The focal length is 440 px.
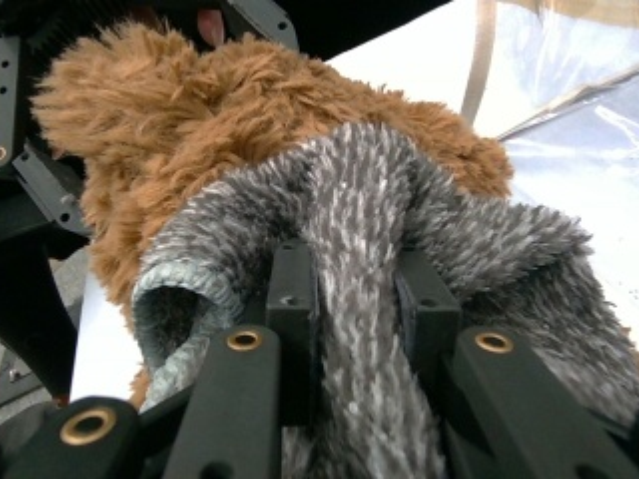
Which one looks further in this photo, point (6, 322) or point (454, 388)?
point (6, 322)

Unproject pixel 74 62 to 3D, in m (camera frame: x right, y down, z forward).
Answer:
(-0.079, -0.057, 0.136)

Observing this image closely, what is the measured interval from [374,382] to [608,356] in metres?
0.054

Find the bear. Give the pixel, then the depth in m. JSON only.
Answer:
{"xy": [178, 98], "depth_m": 0.137}

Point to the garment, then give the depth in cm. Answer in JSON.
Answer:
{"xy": [358, 188], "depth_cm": 10.5}

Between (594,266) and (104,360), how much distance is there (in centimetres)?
29.2

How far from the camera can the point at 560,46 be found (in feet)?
1.280

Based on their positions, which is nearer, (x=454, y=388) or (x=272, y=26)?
(x=454, y=388)

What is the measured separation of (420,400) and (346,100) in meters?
0.125

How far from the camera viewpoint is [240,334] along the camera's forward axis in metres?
0.071

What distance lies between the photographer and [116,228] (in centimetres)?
12.6

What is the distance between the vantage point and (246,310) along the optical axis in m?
0.089

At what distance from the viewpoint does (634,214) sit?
0.237 meters

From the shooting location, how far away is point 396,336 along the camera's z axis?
0.079 m

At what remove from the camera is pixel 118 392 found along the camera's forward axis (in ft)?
0.837

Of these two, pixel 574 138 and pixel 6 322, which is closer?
pixel 574 138

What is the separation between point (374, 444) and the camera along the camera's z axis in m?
0.065

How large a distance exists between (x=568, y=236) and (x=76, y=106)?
5.69 inches

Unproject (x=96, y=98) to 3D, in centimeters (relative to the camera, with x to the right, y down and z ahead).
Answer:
(-7.0, -4.4, 13.2)
